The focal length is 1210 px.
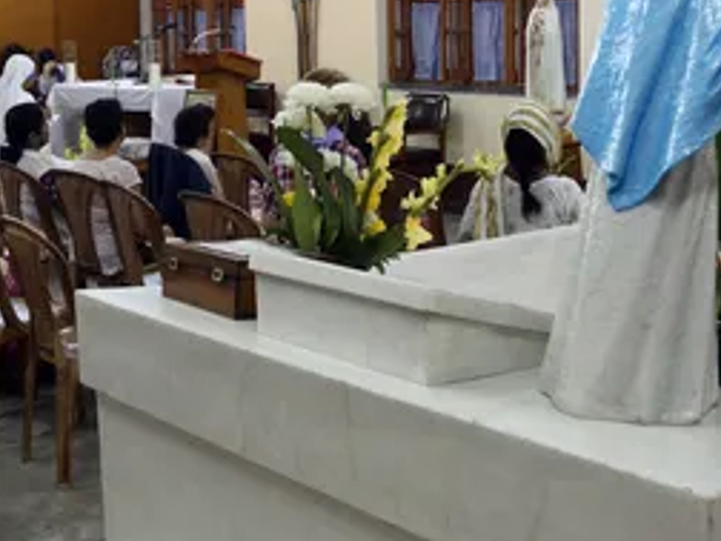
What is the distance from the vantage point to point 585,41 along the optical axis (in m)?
7.81

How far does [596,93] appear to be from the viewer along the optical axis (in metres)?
1.59

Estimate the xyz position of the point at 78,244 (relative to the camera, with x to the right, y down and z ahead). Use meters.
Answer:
(-1.05, -0.10, 4.47)

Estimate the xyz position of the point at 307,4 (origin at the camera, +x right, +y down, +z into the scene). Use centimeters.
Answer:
(-43, -214, 962)

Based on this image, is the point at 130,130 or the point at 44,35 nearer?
the point at 130,130

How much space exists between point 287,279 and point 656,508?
2.42 feet

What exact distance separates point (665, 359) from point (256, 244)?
858 mm

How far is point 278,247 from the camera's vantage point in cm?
209

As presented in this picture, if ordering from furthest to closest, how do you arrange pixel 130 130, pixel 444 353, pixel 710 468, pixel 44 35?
1. pixel 44 35
2. pixel 130 130
3. pixel 444 353
4. pixel 710 468

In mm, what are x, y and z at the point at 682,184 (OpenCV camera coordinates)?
(404, -109, 1541)

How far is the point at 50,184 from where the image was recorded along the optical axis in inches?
186

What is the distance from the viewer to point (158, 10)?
1206cm

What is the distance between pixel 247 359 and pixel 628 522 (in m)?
0.70

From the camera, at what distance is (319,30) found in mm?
9609

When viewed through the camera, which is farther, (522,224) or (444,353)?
(522,224)

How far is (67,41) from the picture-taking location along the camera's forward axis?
11.3 metres

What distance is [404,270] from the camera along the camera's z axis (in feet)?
7.42

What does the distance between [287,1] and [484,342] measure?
8453 mm

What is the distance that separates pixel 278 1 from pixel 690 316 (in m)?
8.77

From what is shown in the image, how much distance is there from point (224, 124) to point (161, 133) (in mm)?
518

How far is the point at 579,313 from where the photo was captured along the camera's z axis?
63.2 inches

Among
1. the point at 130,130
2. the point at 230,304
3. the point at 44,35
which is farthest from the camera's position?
the point at 44,35

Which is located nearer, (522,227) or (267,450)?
(267,450)
